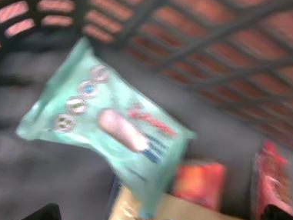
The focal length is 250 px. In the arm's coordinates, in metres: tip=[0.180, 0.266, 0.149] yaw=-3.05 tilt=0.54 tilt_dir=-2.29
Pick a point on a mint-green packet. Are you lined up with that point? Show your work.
Mint-green packet: pixel (104, 130)
Going straight down, the gripper lands at: (97, 155)
Gap right in the image: about 0.001 m
Gap up in the image: about 0.024 m
Image right, in the arm's axes = (cos(yaw), sin(yaw)) = (cos(-3.05), sin(-3.05)) = (-0.996, -0.091)
Image up, in the arm's axes = (-sin(yaw), cos(yaw)) = (0.091, -0.996)
Move = gap right * image right + gap up * image up = 0.001 * (-0.996, -0.091) + 0.024 * (0.091, -0.996) = (0.001, -0.024) m
Target = tip + move = (0.180, 0.266) + (0.001, -0.024) = (0.181, 0.242) m
Distance to move = sqrt(0.001^2 + (-0.024)^2) = 0.024 m
Lined up (within 0.02 m)? 0.024 >= 0.02, so no
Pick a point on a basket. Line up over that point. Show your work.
Basket: pixel (257, 45)
Going straight down, the gripper lands at: (97, 155)
Gap right in the image: about 0.070 m
Gap up in the image: about 0.077 m
Image right, in the arm's axes = (cos(yaw), sin(yaw)) = (cos(-3.05), sin(-3.05)) = (-0.996, -0.091)
Image up, in the arm's axes = (-sin(yaw), cos(yaw)) = (0.091, -0.996)
Move = gap right * image right + gap up * image up = 0.070 * (-0.996, -0.091) + 0.077 * (0.091, -0.996) = (-0.063, -0.083) m
Target = tip + move = (0.180, 0.266) + (-0.063, -0.083) = (0.117, 0.183) m
Distance to move = sqrt((-0.063)^2 + (-0.083)^2) = 0.104 m
Lined up already (within 0.02 m)? 0.104 >= 0.02, so no
